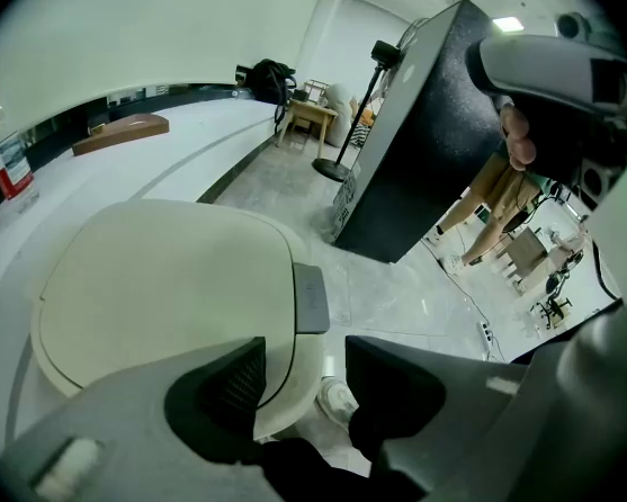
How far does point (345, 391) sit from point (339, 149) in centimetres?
252.5

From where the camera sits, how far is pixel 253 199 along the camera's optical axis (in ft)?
2.794

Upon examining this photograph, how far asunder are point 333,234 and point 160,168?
2.336 ft

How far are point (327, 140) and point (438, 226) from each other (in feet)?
5.821

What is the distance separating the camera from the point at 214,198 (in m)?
0.738

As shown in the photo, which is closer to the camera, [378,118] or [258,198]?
[378,118]

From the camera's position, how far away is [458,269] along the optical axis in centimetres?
103.3

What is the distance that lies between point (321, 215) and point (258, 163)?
65.3 cm

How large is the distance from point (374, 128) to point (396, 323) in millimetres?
866

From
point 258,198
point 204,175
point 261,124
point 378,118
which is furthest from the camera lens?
point 261,124

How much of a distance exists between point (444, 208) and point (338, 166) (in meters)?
1.117

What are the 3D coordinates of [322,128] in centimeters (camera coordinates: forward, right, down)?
(140.4, 9.8, -114.1)

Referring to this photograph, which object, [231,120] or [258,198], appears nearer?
[231,120]

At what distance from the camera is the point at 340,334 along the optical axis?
1.797 ft

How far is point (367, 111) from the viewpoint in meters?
2.590

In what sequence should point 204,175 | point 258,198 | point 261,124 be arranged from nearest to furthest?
point 204,175 < point 258,198 < point 261,124

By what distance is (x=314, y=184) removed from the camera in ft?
3.893

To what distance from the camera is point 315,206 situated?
994 millimetres

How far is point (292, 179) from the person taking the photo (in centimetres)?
112.6

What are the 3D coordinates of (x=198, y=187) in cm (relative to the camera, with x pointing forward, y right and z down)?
(55.3, -43.7, -25.1)

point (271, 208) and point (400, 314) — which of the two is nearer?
point (400, 314)

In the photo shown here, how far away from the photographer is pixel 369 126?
2508 millimetres

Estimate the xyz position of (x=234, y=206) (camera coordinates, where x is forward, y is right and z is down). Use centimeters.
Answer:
(77.1, -38.4, -22.2)
